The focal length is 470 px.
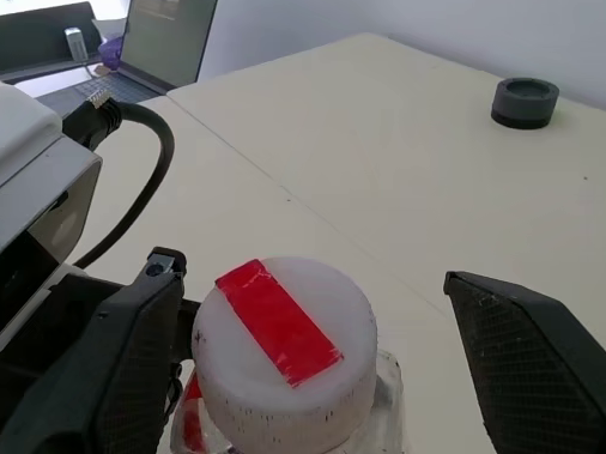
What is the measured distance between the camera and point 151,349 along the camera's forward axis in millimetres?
78

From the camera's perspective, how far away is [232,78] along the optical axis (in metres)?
0.709

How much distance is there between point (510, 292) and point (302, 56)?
738 mm

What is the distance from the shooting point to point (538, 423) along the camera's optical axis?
0.072 metres

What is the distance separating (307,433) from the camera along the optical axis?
0.092m

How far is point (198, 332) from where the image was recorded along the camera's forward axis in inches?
4.01

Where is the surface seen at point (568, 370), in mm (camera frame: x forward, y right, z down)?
(67, 37, 20)

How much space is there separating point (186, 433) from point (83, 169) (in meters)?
0.070

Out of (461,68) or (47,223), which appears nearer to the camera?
(47,223)

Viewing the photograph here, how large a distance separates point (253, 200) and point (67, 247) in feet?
1.114

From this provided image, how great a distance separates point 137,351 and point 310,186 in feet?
1.363

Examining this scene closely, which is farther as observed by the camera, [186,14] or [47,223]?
[186,14]

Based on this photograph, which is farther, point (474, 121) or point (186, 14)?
point (186, 14)

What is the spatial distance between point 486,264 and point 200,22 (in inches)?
29.45

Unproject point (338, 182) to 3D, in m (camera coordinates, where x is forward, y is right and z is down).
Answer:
(0.482, 0.035, -0.044)

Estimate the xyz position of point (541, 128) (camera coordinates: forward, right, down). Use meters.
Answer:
(0.555, 0.268, -0.110)

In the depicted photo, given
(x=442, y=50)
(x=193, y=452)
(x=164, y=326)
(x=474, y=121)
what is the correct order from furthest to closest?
(x=442, y=50) → (x=474, y=121) → (x=193, y=452) → (x=164, y=326)

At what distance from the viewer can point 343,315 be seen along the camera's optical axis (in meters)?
0.101

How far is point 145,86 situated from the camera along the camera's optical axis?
3.163ft

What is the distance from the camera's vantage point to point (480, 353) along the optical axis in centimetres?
9.1

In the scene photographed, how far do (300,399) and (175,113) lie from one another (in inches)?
23.18

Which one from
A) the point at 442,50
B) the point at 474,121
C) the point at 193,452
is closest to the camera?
the point at 193,452

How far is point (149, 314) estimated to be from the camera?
0.254 ft
